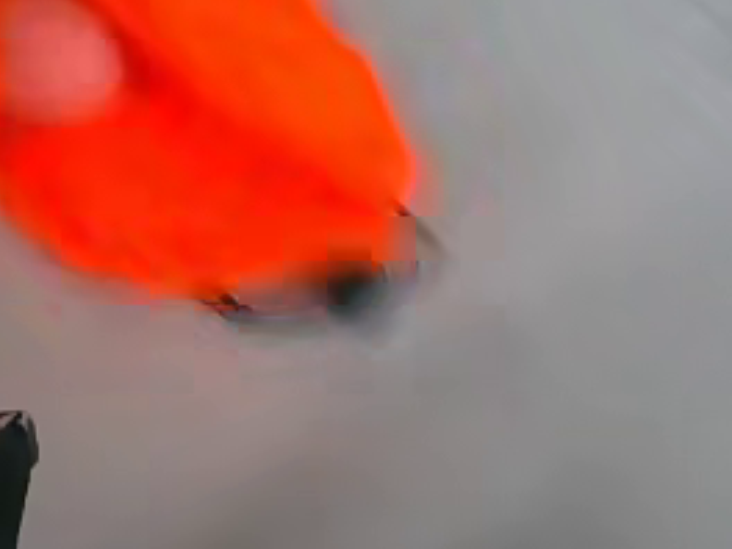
does the surface at (400,284) exceed 56 cm in distance from the camera
Answer yes or no. no
Estimate the true distance between the surface at (350,67) and the surface at (120,239). Round it. 6 cm
how far the surface at (400,284) from the surface at (29,95)
Round it. 10 cm
Work out how far the surface at (347,159) is from the camera's viewpoint. Round it. 24 cm
How far does the camera sit from the surface at (289,336)? Round it. 25 cm
distance the surface at (347,159) and the surface at (142,209)
Round it. 5 cm
The surface at (350,67) — depth? Round it. 25 cm
